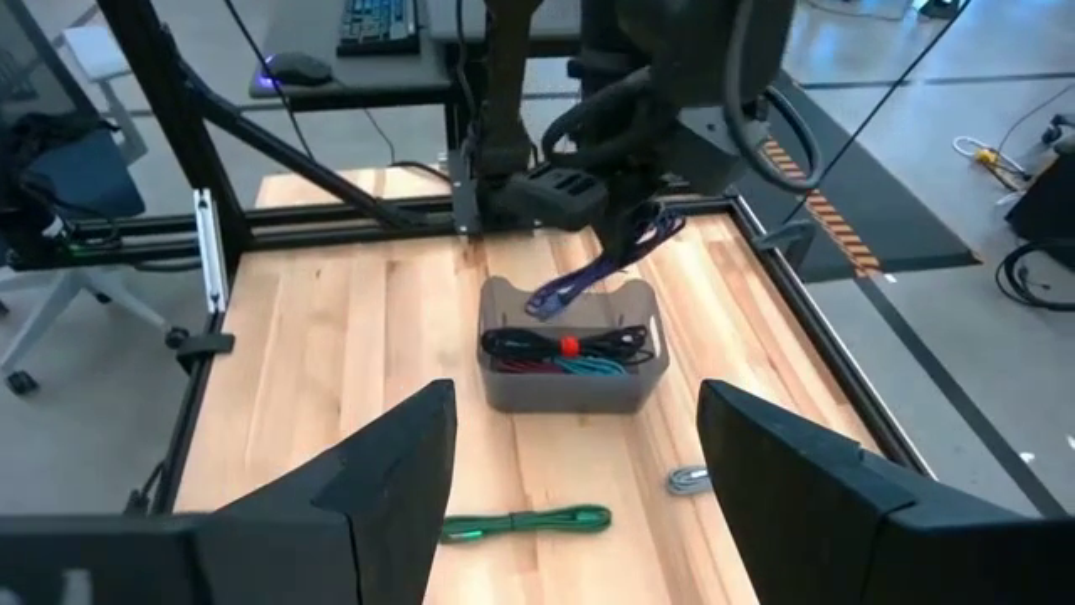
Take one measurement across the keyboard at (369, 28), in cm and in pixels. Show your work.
Physical size ≈ 14.3 cm
Edge pixels: (341, 28), (415, 28)
Size in the image = 415 − 341 = 74 px
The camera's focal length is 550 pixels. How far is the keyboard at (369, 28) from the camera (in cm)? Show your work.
Depth = focal length × physical size ÷ size in the image = 550 × 14.3 ÷ 74 = 106.3 cm
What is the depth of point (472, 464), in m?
0.558
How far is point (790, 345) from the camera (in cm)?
68.3
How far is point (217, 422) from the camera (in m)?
0.577
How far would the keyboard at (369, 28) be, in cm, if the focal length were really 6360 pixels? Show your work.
Depth = focal length × physical size ÷ size in the image = 6360 × 14.3 ÷ 74 = 1229.0 cm
